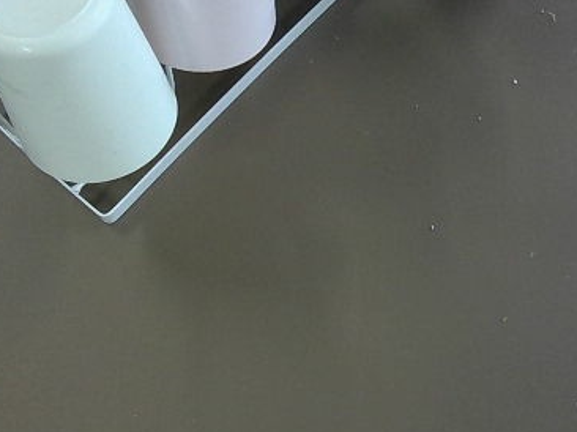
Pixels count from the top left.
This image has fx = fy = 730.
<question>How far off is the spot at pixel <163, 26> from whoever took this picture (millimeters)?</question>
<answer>339 mm</answer>
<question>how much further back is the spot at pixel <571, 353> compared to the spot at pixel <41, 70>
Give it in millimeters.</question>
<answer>121 mm</answer>
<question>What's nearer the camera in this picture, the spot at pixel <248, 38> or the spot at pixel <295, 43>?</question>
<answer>The spot at pixel <248, 38></answer>
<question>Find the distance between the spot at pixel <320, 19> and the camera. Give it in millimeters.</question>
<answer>464 mm</answer>
